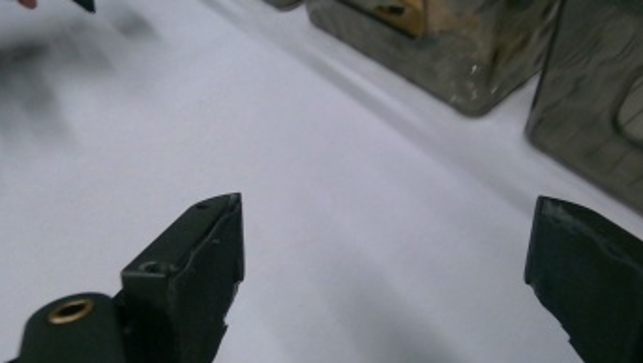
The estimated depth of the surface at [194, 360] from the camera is 7.0 cm.
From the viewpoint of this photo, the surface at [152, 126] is 24.9 cm away.
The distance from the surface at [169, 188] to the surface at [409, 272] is 13.1 cm.
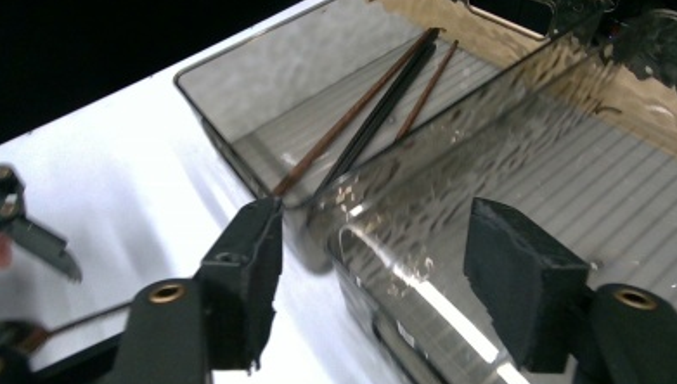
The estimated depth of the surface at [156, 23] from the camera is 55.8 cm.
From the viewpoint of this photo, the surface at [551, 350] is 7.3 cm away.
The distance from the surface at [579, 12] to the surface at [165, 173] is 33.6 cm.
